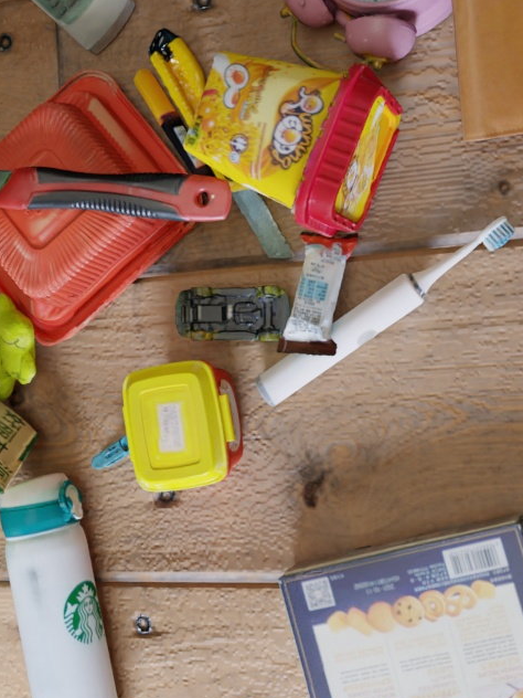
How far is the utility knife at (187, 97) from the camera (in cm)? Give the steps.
Edge pixels: (156, 31), (284, 259)
True size across the view ≈ 20.5 cm
Apparent size = √((284 − 156)² + (259 − 31)²) = 261 px
Focal length ≈ 1010 px
Depth = focal length × true size ÷ apparent size = 1010 × 20.5 ÷ 261 = 79.3 cm
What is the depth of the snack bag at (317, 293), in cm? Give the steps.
Edge pixels: (329, 237), (305, 354)
True size across the view ≈ 8.9 cm
Apparent size = √((329 − 305)² + (354 − 237)²) = 119 px
Depth = focal length × true size ÷ apparent size = 1010 × 8.9 ÷ 119 = 75.5 cm
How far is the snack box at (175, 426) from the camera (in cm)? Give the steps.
Edge pixels: (180, 361), (180, 491)
True size across the view ≈ 9.8 cm
Apparent size = 491 − 361 = 130 px
Depth = focal length × true size ÷ apparent size = 1010 × 9.8 ÷ 130 = 76.1 cm
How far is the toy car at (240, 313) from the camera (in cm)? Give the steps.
Edge pixels: (174, 313), (290, 313)
True size across the view ≈ 8.9 cm
Apparent size = 290 − 174 = 116 px
Depth = focal length × true size ÷ apparent size = 1010 × 8.9 ÷ 116 = 77.5 cm
